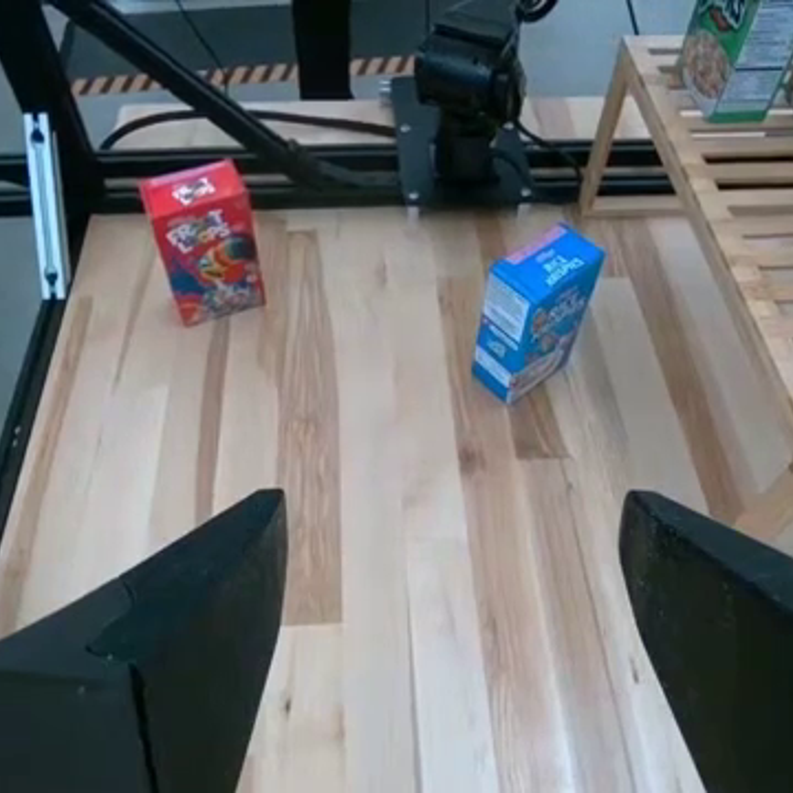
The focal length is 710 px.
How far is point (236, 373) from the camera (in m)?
0.586
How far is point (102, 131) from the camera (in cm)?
78.5
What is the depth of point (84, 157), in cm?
65.5
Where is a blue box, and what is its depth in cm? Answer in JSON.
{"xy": [542, 278], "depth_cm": 47.9}
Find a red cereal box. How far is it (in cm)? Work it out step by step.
Pixel: (194, 199)
Edges: (160, 255), (252, 229)
Span in pixels = √((252 − 160)² + (255 − 229)²) = 96 px
Actual span ≈ 7.2 cm
Depth = focal length × actual span ÷ span in pixels = 710 × 7.2 ÷ 96 = 53.2 cm
